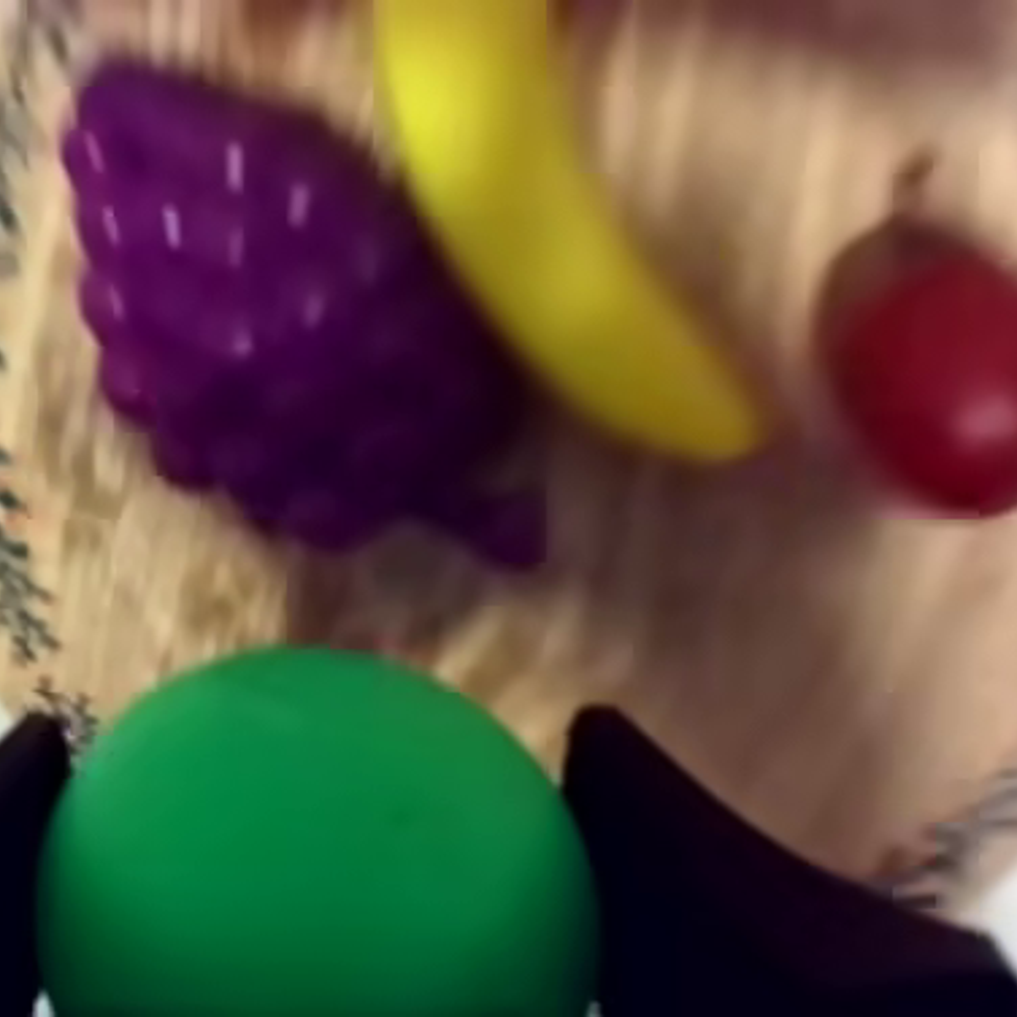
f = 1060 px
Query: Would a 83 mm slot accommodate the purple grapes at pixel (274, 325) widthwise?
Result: Yes
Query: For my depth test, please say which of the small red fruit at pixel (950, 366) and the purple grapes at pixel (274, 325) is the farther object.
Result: The purple grapes
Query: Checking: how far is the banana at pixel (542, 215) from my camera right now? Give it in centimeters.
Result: ~17.1 cm
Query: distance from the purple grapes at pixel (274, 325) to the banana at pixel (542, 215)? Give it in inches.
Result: ~2.0 in
